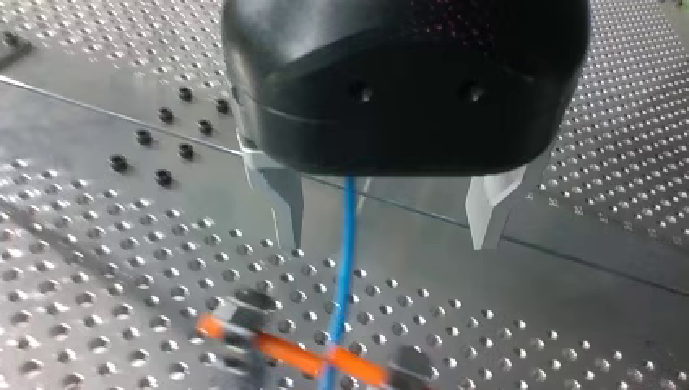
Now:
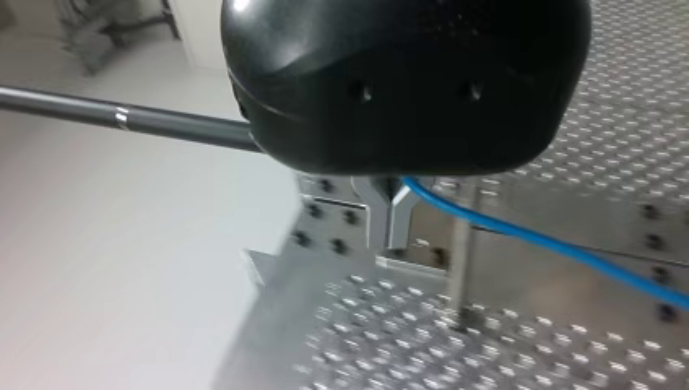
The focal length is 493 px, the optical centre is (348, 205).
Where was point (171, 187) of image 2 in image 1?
out of view
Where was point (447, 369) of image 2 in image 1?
out of view
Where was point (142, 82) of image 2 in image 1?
out of view
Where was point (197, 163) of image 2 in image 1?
out of view
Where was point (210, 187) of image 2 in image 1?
out of view
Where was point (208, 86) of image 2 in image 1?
out of view
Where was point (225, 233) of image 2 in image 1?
out of view
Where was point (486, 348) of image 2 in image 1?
out of view
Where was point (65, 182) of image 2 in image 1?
out of view
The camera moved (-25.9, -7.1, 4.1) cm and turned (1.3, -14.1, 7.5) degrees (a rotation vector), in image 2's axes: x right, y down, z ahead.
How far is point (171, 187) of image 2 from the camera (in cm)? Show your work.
In image 1: out of view, so can't triangulate
Estimated depth ≈ 149.4 cm
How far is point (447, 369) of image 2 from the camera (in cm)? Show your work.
In image 1: out of view, so can't triangulate
Estimated depth ≈ 28.9 cm
